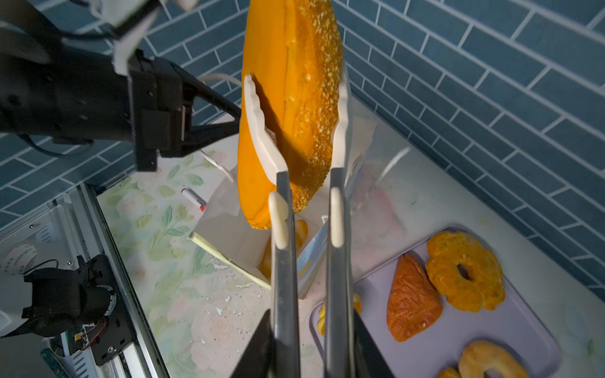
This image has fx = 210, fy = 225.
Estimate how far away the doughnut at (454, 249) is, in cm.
42.7
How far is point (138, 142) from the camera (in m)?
0.151
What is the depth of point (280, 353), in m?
0.066
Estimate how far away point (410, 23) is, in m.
0.422
